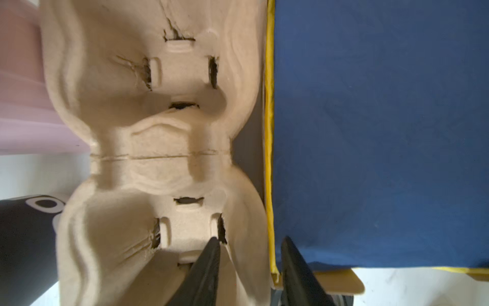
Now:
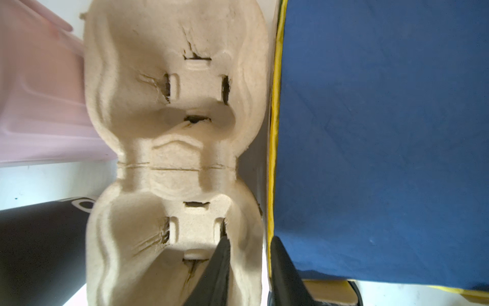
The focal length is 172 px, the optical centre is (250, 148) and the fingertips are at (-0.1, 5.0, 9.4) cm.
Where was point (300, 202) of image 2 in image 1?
[300, 189]
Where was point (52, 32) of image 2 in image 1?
out of view
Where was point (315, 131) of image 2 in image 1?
[313, 111]
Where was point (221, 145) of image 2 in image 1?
[212, 128]
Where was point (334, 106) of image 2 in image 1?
[333, 84]
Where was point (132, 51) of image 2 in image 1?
[101, 28]
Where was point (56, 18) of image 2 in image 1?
out of view
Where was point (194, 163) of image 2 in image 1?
[182, 148]
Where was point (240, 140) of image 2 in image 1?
[233, 117]
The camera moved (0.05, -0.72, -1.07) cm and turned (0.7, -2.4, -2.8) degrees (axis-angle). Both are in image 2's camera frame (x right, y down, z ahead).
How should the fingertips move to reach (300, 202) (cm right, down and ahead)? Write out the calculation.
Match in image 1: (300, 189)
Lens distortion: small
Without the rotation = (300, 189) rotated by (-0.7, 2.4, 2.8) degrees = (306, 194)
Disparity in y = 194 − 202 = -8 px, too small to triangulate
Depth by eye ≈ 11.7 cm
Right of the camera ≈ 3.4 cm
Down from the camera ≈ 3.4 cm
Offset = (right, down, depth) − fingertips = (3.4, 3.4, 11.7) − (-0.1, 5.0, 9.4) = (3.5, -1.6, 2.3) cm
Between the fingers? no
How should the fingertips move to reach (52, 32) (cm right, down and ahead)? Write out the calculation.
Match in image 1: out of view, so can't triangulate
Depth by eye ≈ 8.8 cm
Right of the camera ≈ -10.2 cm
Down from the camera ≈ -5.6 cm
Offset = (right, down, depth) − fingertips = (-10.2, -5.6, 8.8) − (-0.1, 5.0, 9.4) = (-10.1, -10.6, -0.6) cm
Between the fingers? no
